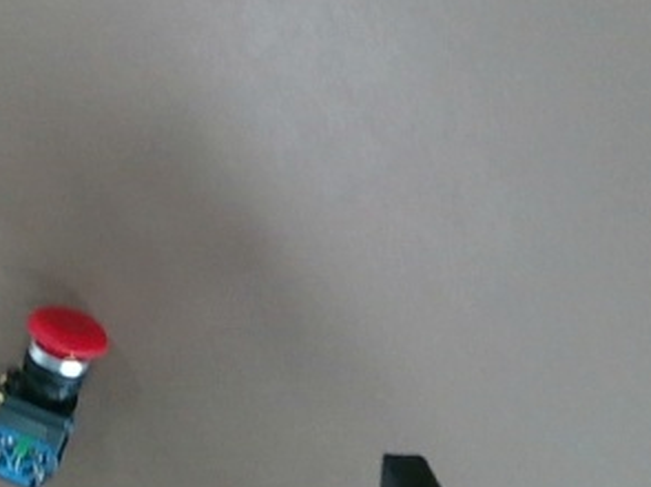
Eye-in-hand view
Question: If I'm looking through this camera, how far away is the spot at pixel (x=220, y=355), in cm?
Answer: 41.3cm, roughly.

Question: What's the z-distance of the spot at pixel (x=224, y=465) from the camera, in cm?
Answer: 42.3cm from the camera.

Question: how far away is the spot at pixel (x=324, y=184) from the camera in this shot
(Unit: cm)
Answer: I'd estimate 40.3cm.

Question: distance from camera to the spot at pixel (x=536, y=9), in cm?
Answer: It's roughly 39.8cm from the lens.

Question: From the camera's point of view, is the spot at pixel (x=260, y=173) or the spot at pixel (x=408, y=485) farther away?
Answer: The spot at pixel (x=260, y=173) lies farther out.

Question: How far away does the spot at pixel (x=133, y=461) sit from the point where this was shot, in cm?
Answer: It's roughly 41.8cm from the lens.

